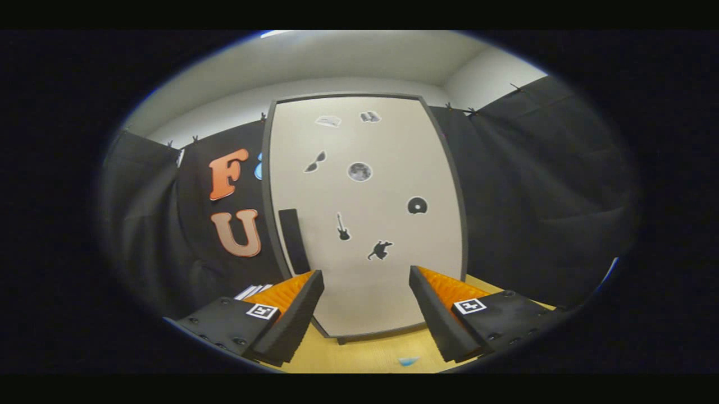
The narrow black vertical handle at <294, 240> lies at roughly 30.3 centimeters from the camera.
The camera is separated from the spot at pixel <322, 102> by 35.9 centimeters.
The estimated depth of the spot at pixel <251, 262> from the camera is 79.0 centimeters.
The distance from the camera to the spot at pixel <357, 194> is 34.4 centimeters.
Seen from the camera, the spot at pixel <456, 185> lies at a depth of 37.0 centimeters.
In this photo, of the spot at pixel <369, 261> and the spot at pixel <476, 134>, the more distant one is the spot at pixel <476, 134>.
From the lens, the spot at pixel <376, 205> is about 34.7 centimeters away.
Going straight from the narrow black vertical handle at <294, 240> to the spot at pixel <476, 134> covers 146.6 centimeters.
